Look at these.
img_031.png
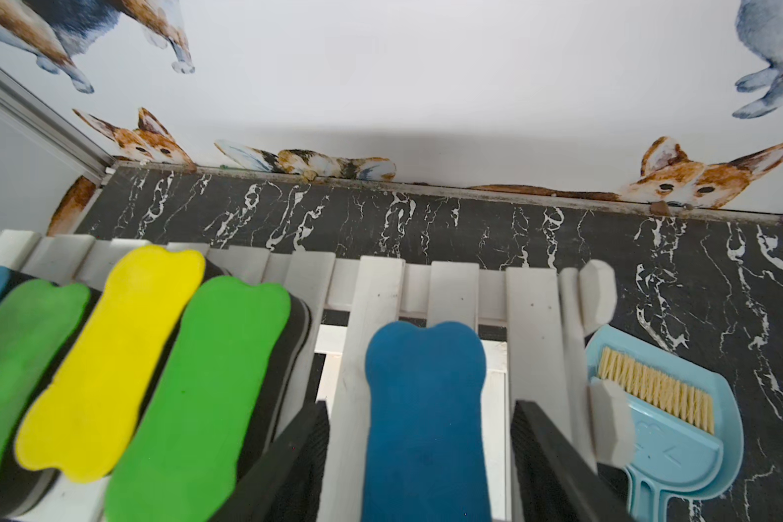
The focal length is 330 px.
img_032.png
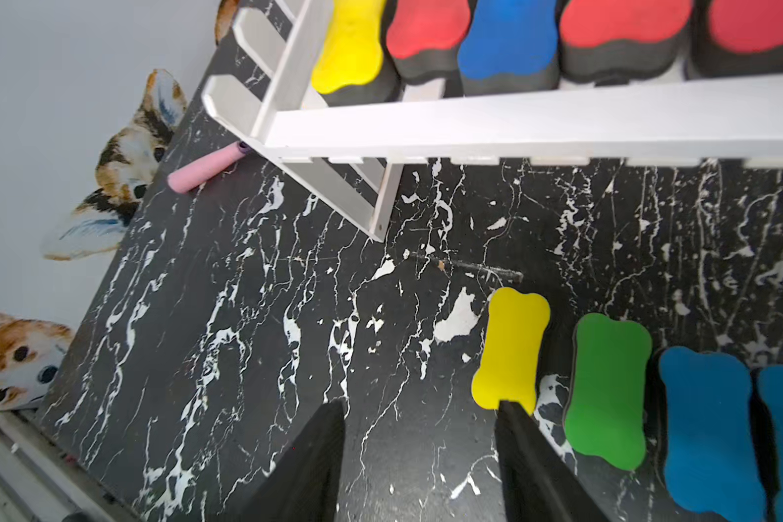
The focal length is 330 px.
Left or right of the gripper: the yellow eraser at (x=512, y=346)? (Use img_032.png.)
Right.
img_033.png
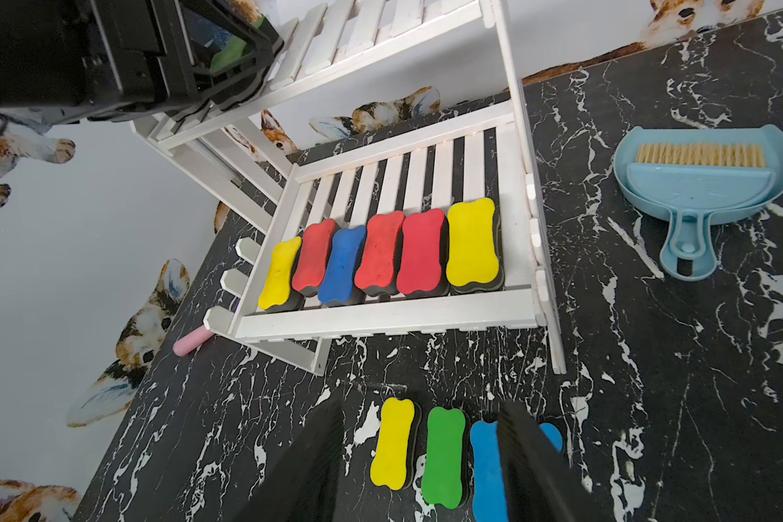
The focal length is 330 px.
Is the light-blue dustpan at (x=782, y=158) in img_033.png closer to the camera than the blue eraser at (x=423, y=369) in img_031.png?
No.
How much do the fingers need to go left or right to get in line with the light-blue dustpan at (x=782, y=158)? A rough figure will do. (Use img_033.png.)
Right 14 inches.
